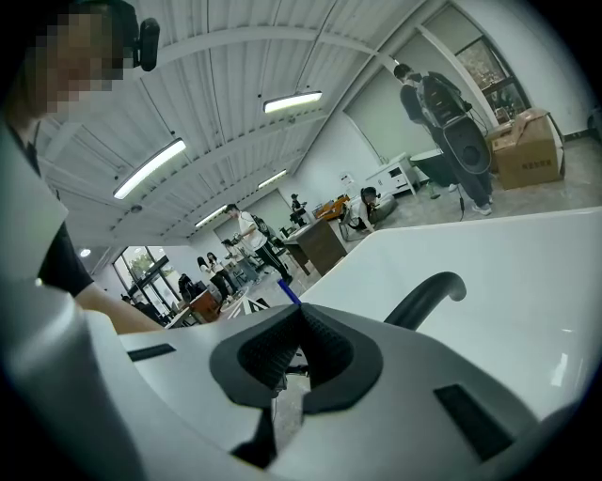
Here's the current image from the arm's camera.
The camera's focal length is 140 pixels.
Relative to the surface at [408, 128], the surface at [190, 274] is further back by 2.1 meters.
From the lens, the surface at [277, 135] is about 3.0 meters away.
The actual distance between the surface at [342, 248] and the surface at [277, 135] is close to 3.1 meters.
